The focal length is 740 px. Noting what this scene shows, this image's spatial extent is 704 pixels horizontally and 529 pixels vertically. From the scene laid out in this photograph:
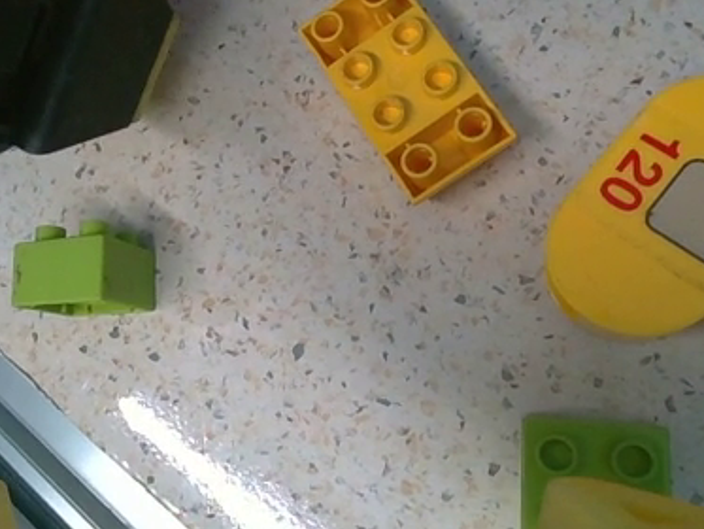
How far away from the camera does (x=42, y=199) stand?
9.75 inches

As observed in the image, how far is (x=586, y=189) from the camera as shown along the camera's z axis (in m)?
0.173

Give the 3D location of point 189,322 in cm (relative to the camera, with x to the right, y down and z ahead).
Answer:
(-5.1, 1.8, 22.7)

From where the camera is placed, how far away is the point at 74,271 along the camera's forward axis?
0.204 metres

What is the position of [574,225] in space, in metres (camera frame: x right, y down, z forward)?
(0.050, -0.009, 0.173)

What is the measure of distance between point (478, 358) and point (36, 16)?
0.468 ft

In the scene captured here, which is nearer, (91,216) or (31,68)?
(31,68)

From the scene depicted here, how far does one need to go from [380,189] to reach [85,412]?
11.8cm

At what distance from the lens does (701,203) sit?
16.7 cm

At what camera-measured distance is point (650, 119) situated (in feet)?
0.566

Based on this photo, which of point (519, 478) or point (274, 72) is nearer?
point (519, 478)

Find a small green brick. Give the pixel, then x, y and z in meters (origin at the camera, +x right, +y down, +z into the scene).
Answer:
[85, 273], at (-0.075, 0.002, 0.202)

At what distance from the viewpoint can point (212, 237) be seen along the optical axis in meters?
0.230

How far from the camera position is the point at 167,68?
0.796 feet

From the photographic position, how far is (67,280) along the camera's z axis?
204mm

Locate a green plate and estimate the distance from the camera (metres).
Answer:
(595, 460), 0.177 metres

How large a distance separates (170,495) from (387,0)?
0.157 m

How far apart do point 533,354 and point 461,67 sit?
7.8cm

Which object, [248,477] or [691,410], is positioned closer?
[691,410]
